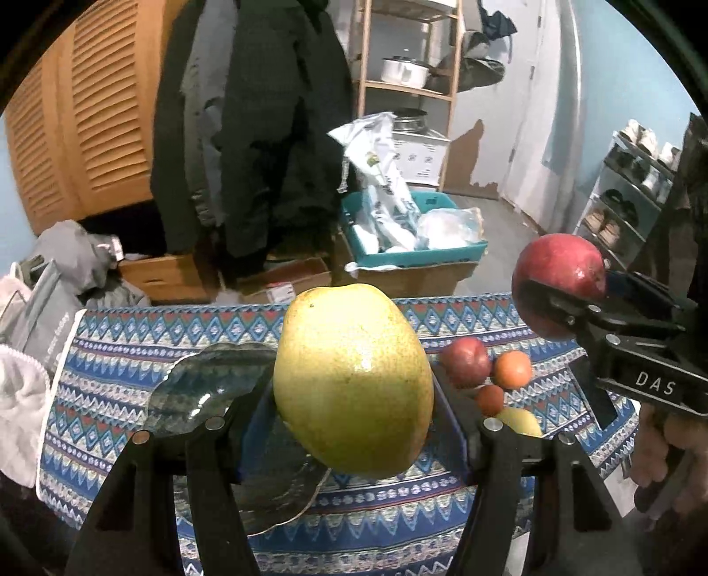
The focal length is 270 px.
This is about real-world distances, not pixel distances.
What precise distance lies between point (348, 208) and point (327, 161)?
157mm

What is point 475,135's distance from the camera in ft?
4.604

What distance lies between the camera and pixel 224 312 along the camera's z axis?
395 mm

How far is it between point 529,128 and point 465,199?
741mm

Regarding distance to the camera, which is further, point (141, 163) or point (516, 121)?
point (516, 121)

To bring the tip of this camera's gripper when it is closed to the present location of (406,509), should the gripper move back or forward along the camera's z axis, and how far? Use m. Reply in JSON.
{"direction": "forward", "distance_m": 0.096}

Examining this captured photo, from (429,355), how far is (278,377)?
1.105 ft

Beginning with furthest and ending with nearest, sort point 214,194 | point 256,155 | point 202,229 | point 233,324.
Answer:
point 202,229 → point 214,194 → point 256,155 → point 233,324

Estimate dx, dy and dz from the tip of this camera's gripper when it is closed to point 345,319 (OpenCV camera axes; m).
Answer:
(-0.002, -0.028, -0.043)

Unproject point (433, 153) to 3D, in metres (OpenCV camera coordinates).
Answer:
(0.249, -0.444, 0.720)

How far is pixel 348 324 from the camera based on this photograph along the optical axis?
8.7 cm

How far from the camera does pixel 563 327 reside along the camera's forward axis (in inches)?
4.13

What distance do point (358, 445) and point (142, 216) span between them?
3.358ft

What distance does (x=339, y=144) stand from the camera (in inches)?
21.24

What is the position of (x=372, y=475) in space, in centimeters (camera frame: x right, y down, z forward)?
(0.8, 6.7, 8.7)

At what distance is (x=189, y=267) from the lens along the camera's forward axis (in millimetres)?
733

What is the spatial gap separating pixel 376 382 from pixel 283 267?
2.584 feet

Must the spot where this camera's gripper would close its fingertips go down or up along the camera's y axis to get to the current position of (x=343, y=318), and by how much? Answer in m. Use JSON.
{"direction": "up", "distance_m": 0.028}

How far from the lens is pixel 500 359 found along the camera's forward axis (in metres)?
0.360

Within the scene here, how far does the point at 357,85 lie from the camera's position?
1.981 feet

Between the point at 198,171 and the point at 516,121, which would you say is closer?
the point at 198,171

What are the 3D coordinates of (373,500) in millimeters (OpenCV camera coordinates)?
(22, 211, 227)

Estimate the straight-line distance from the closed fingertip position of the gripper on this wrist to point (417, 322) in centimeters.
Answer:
30.8

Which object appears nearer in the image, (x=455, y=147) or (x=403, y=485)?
(x=403, y=485)

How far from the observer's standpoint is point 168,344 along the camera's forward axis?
0.355 meters

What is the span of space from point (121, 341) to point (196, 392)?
197 millimetres

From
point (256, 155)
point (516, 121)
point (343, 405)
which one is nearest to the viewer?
point (343, 405)
